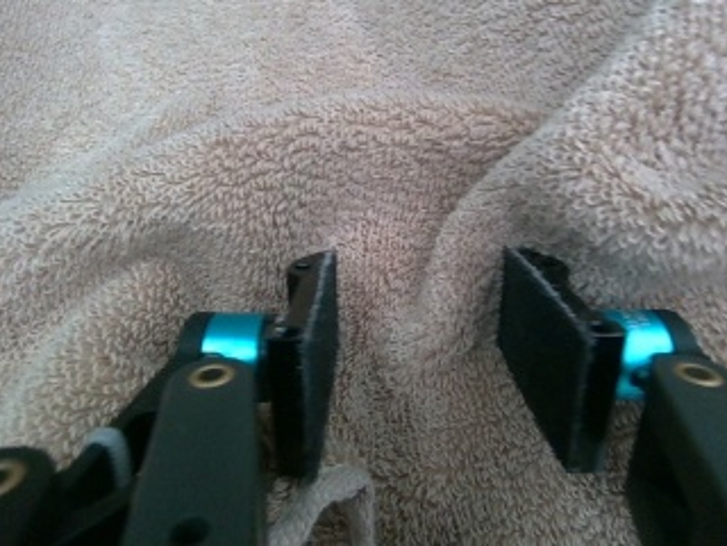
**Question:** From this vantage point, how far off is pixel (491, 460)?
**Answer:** That's 97 mm.

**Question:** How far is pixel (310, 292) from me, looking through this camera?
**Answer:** It's roughly 89 mm from the lens.

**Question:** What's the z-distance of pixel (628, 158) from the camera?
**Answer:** About 92 mm from the camera.

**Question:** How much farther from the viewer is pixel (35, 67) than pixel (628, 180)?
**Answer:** I'd say 85 mm.

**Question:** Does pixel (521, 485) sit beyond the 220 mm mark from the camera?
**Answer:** no

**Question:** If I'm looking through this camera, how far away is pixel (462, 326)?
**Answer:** Maybe 106 mm.

